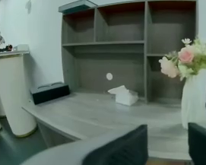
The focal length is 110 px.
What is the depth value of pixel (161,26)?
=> 53.9 cm.
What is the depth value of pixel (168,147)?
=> 29.1 cm.
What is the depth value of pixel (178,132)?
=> 33.2 cm.
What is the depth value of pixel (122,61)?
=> 74.9 cm.
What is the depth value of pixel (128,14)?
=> 64.1 cm.
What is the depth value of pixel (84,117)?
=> 56.7 cm.
